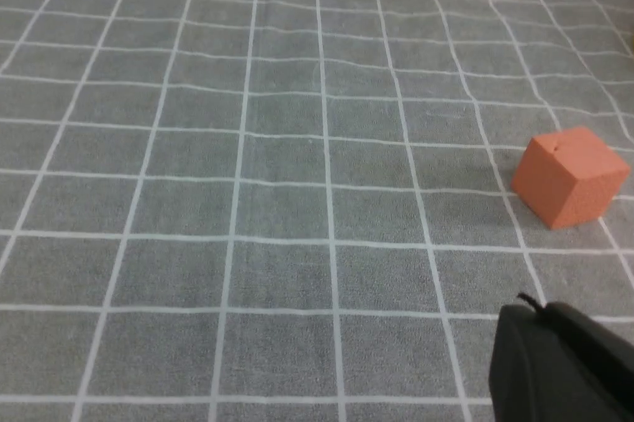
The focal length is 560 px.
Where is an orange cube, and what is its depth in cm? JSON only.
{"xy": [571, 172], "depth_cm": 26.6}
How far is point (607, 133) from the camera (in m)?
0.361
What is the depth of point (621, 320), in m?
0.255
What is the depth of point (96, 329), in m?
0.222
